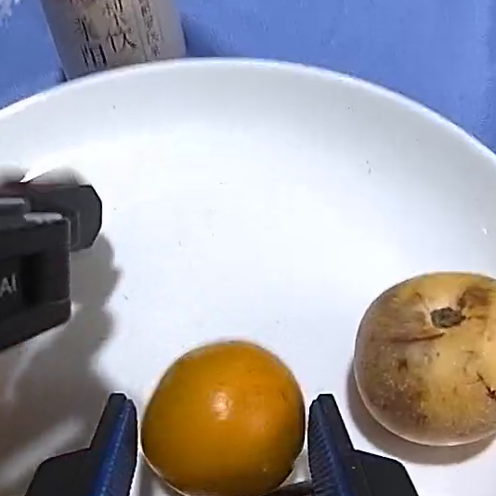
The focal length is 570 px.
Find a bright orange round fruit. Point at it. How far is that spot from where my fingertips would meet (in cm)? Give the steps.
Where the fingertips would meet: pixel (227, 424), depth ≈ 12.9 cm
Bright orange round fruit: pixel (224, 418), depth ≈ 10.9 cm
Forward = object depth - fingertip depth = 10.9 - 12.9 = -2.0 cm
Right of the fingertips ≈ -0.1 cm
Down from the fingertips ≈ -0.7 cm
Distance = √(forward² + right² + down²) = √((-2.0)² + (-0.1)² + (-0.7)²) = 2.1 cm
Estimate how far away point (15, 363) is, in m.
0.178
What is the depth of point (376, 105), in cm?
19.9
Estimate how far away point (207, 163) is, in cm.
22.0
